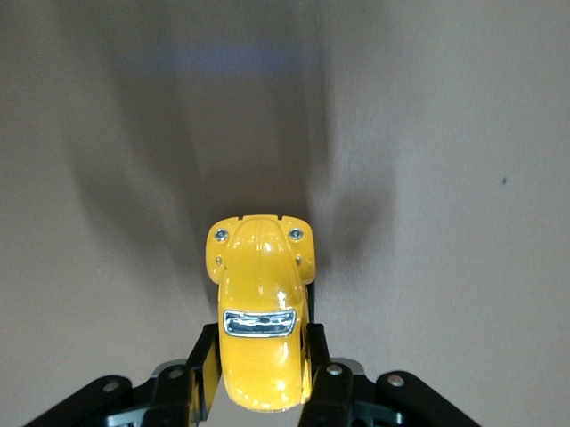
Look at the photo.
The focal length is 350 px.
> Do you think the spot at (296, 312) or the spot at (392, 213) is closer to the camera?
The spot at (296, 312).
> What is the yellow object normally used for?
Playing with, as a toy
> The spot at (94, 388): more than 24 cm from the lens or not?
Nope.
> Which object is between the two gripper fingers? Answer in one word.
Car
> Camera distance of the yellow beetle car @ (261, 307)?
12.7 cm.
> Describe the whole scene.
A small yellow toy car sits between the two black fingers of a gripper, seen from above. The surface around it is plain and greyish, with soft dark shadows stretching out past the car and a faint bluish streak near the top.
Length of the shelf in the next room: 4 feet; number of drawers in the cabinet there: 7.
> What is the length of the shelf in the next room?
The shelf in the next room is 4 feet long.
